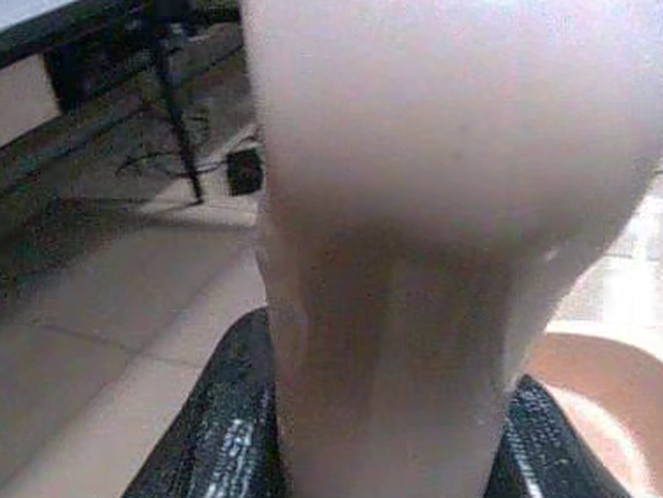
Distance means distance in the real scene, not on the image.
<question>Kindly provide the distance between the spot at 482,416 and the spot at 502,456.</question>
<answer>1.1 cm.</answer>
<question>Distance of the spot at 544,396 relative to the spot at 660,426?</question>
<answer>51.0 cm.</answer>
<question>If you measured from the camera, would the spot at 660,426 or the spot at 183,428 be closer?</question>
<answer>The spot at 183,428.</answer>
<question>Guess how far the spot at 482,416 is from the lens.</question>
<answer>5.8 cm.</answer>
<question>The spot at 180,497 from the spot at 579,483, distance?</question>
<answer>3.5 cm.</answer>
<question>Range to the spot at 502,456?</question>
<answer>6.7 cm.</answer>
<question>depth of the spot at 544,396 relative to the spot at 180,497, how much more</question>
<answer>2.2 cm.</answer>
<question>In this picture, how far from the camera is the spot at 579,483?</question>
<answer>6.2 cm.</answer>
